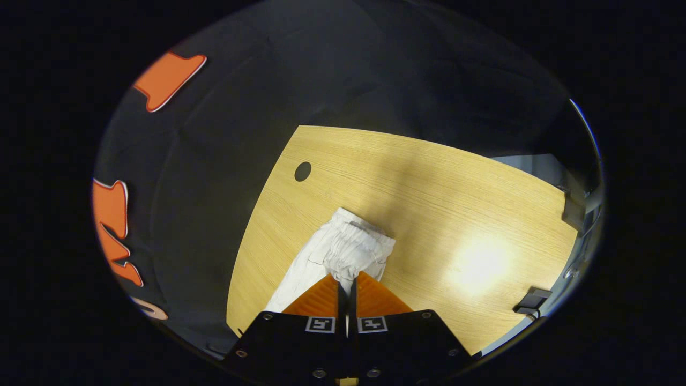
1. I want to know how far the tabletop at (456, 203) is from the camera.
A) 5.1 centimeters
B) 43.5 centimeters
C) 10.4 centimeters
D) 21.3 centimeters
D
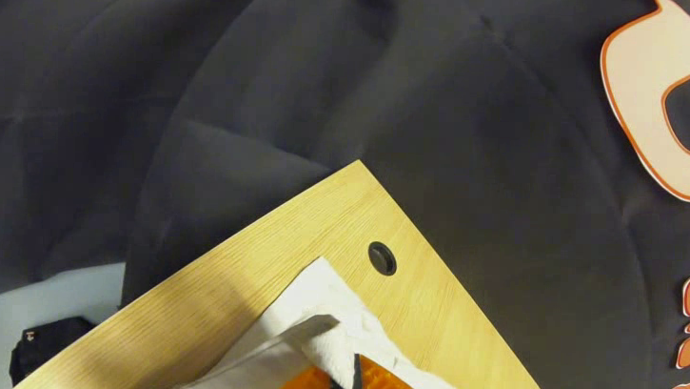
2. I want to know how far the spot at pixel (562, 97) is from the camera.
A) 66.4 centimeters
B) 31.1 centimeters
B
